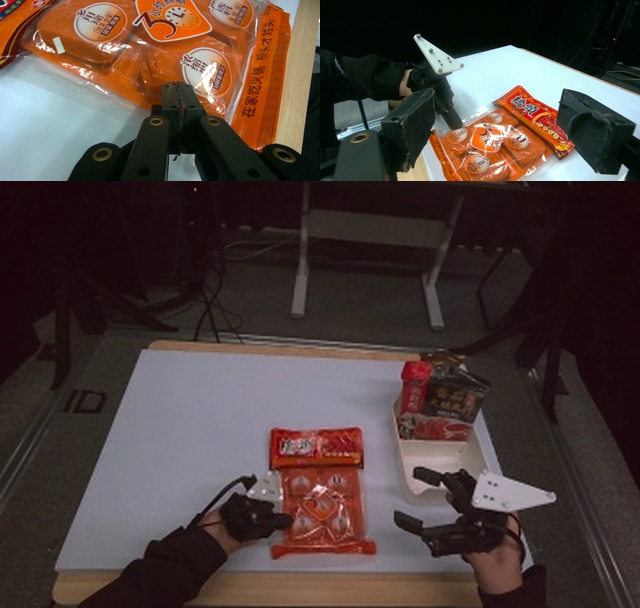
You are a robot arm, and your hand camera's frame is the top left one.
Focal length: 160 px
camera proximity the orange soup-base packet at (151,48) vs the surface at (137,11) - The orange soup-base packet at (151,48)
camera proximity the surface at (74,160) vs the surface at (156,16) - The surface at (74,160)
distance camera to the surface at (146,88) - 95 millimeters
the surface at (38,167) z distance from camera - 94 millimeters
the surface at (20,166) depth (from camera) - 93 millimeters
